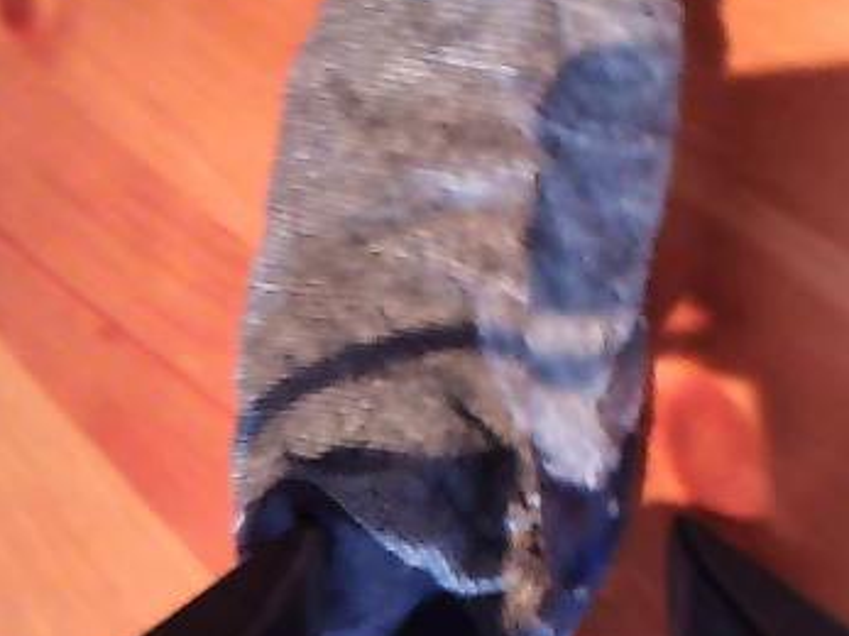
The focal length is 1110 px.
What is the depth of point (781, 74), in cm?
13.3
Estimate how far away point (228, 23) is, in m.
0.18
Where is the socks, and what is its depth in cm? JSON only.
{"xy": [466, 292], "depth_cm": 11.6}
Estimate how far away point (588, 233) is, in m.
0.12
